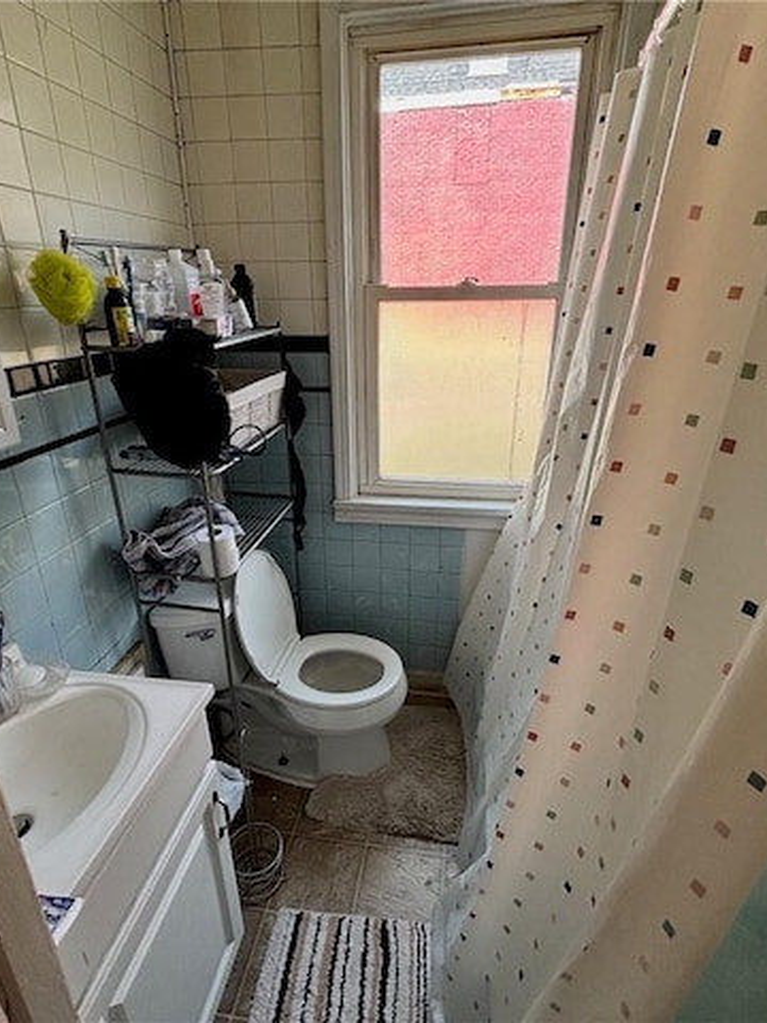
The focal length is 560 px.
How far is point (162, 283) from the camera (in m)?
1.393
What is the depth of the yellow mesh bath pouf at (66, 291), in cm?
108.3
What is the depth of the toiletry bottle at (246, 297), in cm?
169.0
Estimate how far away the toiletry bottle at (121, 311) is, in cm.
122.8
